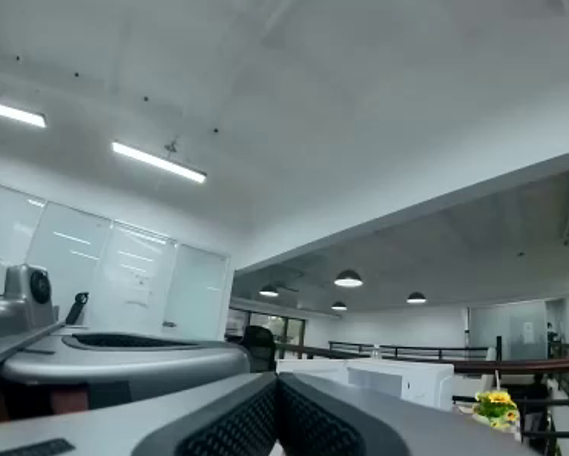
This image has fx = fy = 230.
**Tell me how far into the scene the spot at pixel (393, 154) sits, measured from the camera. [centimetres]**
Roughly 209.8 centimetres.

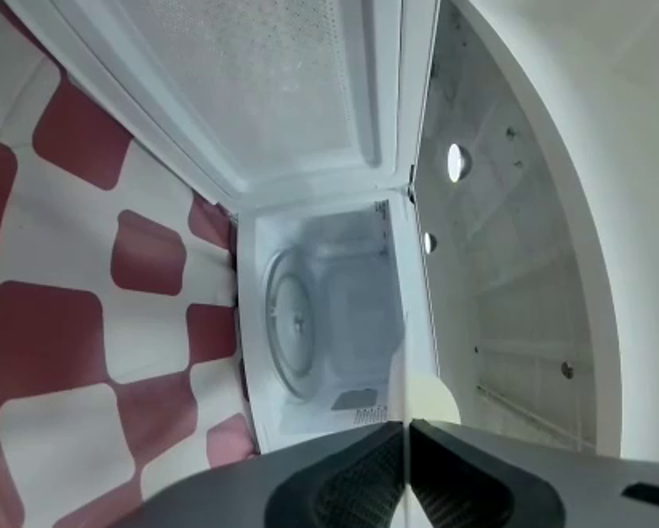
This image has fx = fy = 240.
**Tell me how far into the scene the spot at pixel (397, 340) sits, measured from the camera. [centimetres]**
Roughly 48.3 centimetres.

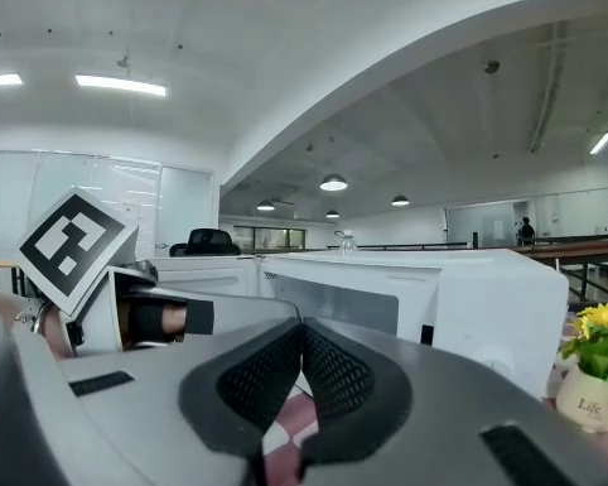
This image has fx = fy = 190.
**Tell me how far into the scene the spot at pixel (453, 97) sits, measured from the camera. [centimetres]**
Roughly 188.3 centimetres.

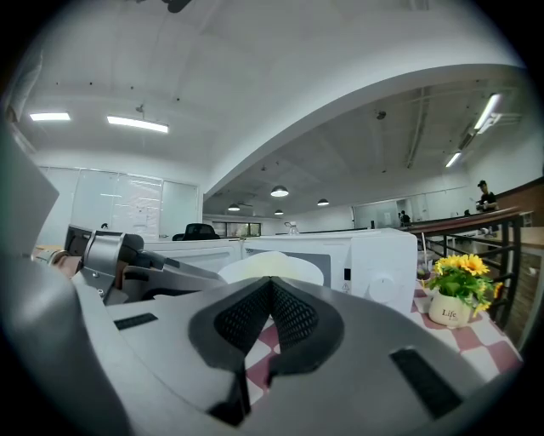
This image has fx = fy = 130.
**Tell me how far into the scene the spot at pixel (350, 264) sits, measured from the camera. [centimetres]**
Roughly 19.9 centimetres.

